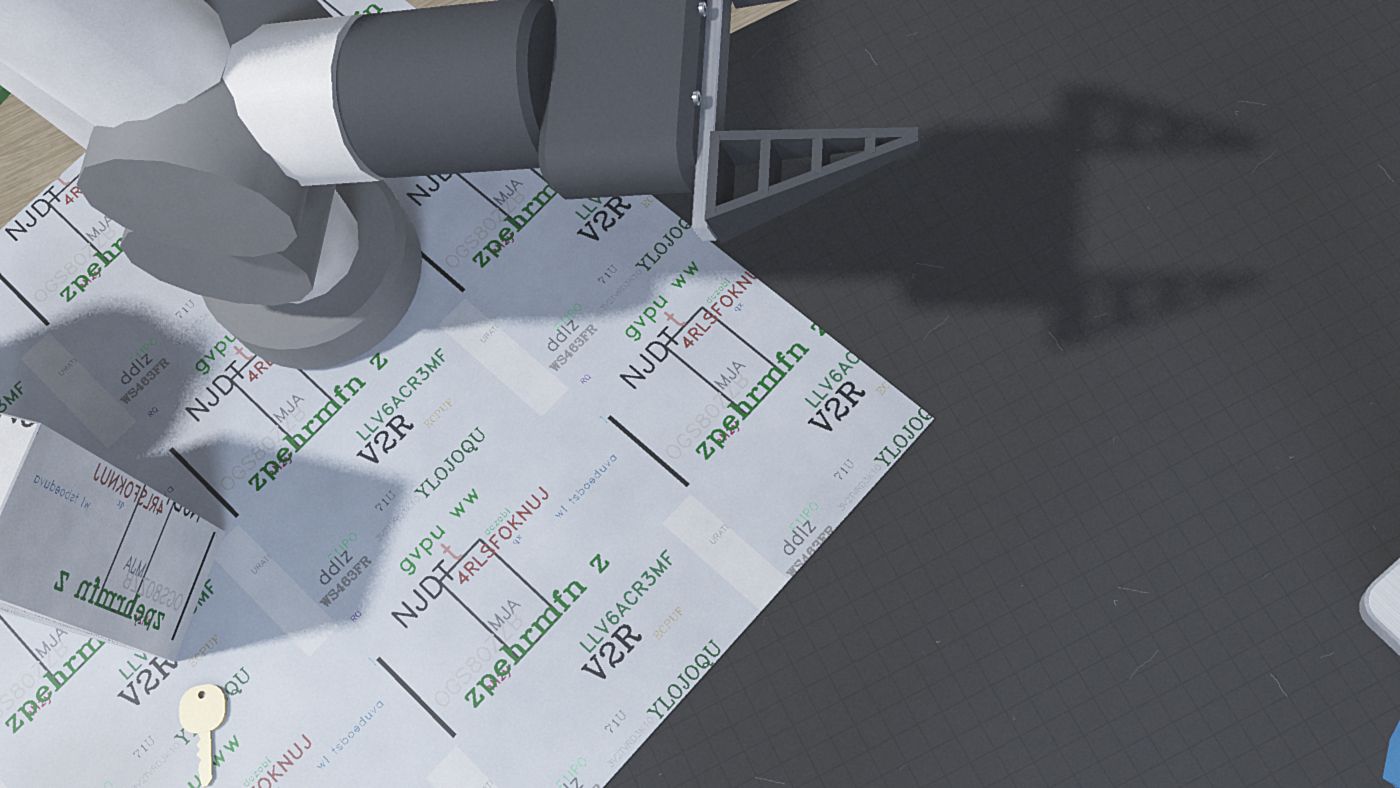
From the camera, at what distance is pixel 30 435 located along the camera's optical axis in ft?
1.75

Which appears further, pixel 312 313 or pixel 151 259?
pixel 312 313

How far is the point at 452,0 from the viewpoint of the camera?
1.90 metres

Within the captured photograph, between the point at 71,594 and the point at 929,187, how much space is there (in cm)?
43.4

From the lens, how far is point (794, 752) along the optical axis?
2.052 feet

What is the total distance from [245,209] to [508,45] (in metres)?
0.13

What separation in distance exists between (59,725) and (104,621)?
96 mm

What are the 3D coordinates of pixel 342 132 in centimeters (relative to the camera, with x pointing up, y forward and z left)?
(9.5, 51.6, 13.0)

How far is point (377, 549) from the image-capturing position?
67.7 cm

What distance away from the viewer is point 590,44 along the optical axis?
499 mm

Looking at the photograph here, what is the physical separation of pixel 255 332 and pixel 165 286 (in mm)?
88

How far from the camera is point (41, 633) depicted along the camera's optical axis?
0.68 meters

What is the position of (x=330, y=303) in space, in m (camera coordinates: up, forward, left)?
(0.044, 0.685, 0.178)

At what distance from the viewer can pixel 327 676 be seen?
65.9cm

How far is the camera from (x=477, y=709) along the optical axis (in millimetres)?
646

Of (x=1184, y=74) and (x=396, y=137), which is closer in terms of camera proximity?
(x=396, y=137)

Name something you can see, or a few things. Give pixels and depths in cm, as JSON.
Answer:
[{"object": "key", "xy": [204, 722], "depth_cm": 65.4}]

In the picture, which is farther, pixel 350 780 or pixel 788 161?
pixel 788 161
